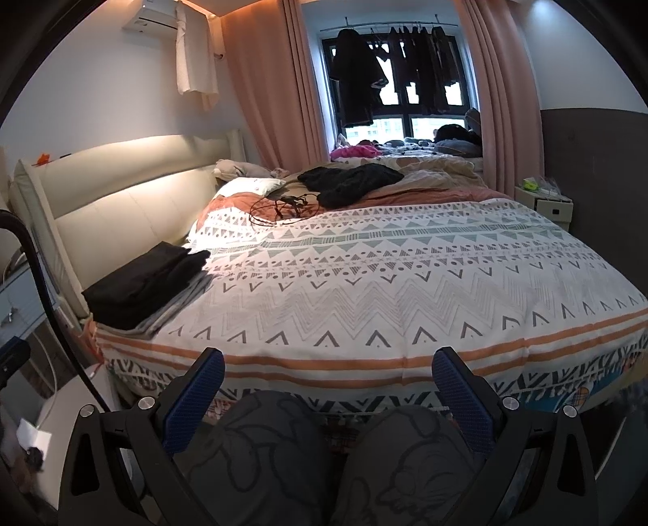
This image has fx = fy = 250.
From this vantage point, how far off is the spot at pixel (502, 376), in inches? approx. 11.7 in
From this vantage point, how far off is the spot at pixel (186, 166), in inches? approx. 49.9 in
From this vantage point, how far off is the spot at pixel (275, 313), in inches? approx. 18.3 in
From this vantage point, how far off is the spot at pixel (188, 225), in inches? approx. 48.3 in
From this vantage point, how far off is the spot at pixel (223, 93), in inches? approx. 59.4 in
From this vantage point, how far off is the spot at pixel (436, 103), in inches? approx. 63.9 in
